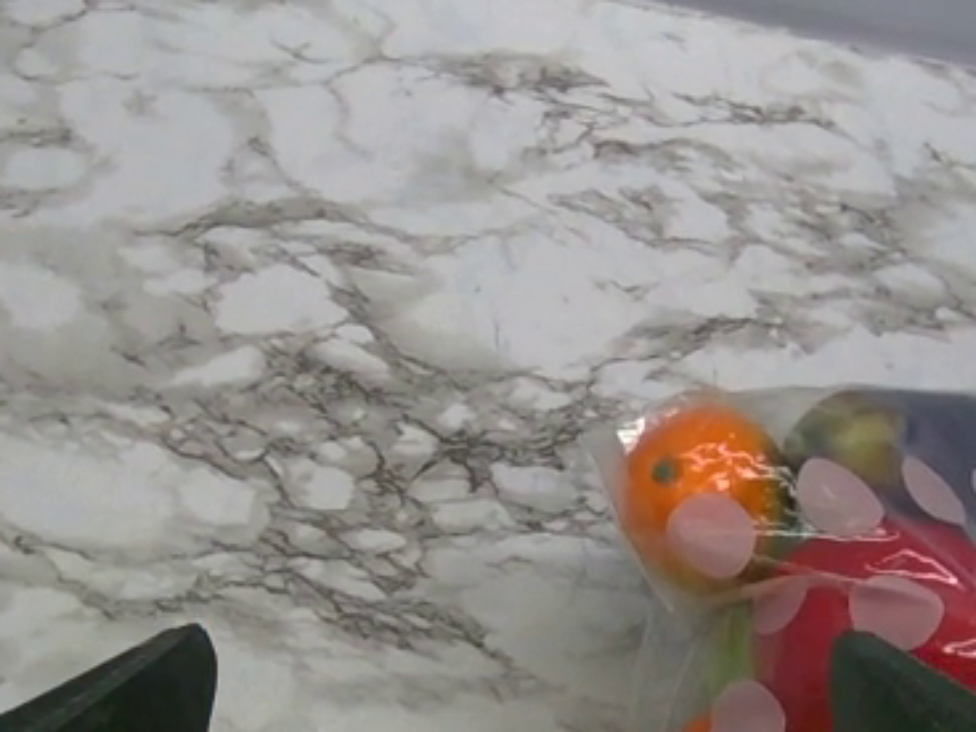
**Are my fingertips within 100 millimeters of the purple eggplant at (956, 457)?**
No.

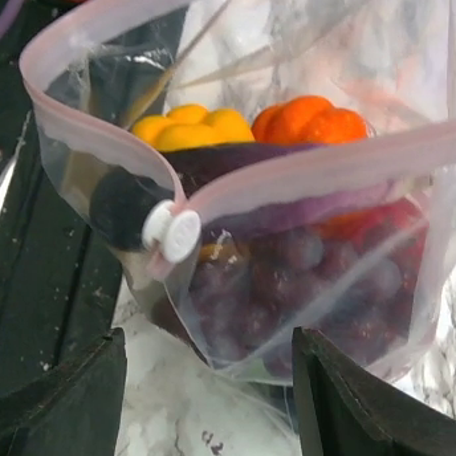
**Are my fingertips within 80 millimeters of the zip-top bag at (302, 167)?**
Yes.

